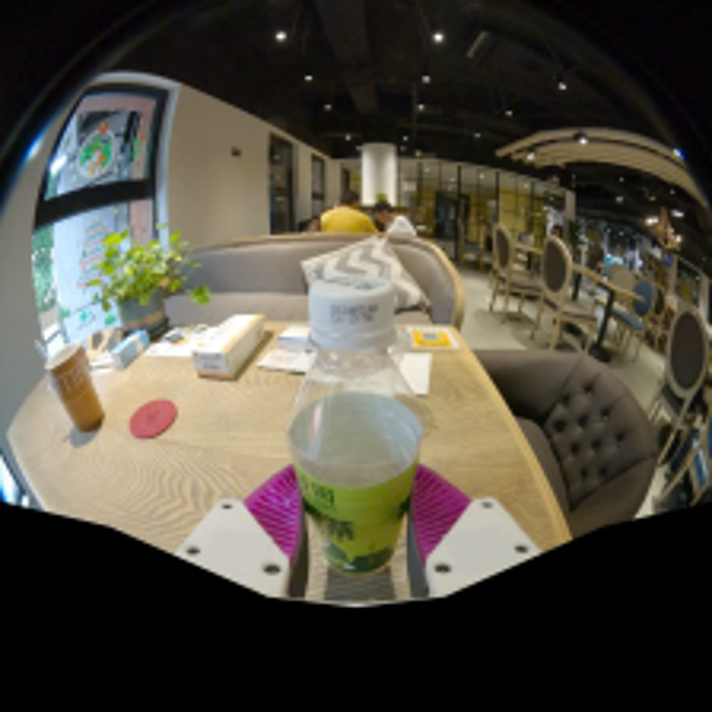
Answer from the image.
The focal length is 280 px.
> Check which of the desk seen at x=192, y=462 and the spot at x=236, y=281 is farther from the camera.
the spot at x=236, y=281
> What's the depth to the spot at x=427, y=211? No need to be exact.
about 5.5 m
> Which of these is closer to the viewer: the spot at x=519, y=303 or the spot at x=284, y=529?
the spot at x=284, y=529
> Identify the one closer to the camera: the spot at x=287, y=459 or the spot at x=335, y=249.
the spot at x=287, y=459
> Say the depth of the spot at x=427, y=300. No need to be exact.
about 1.2 m
